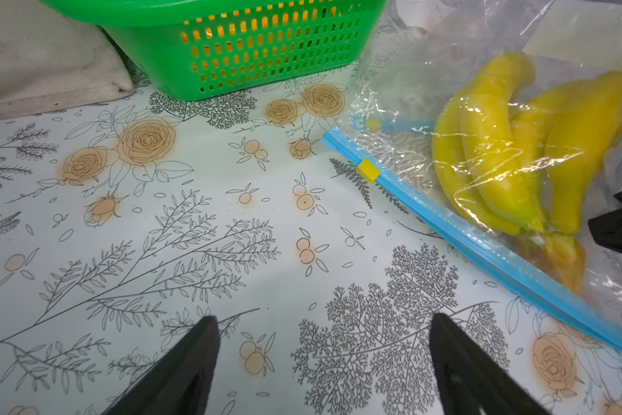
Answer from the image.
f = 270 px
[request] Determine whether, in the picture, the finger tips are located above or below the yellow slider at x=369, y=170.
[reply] Below.
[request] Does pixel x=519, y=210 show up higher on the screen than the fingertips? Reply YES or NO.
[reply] YES.
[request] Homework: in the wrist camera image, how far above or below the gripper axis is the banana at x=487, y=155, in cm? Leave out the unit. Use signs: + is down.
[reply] -2.1
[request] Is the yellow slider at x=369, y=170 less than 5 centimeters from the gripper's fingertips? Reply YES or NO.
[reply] NO.
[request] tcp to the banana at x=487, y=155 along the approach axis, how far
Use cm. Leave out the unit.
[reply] 9.8
